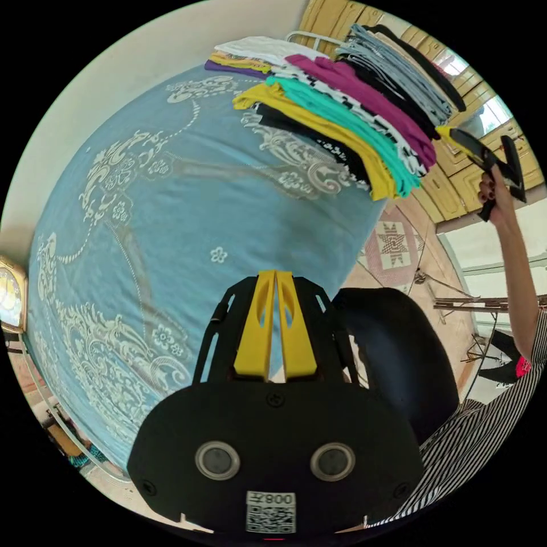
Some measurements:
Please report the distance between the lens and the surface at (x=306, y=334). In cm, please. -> 7.6
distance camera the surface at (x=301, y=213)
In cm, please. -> 26.1
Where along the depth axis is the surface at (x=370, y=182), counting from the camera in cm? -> 24.1
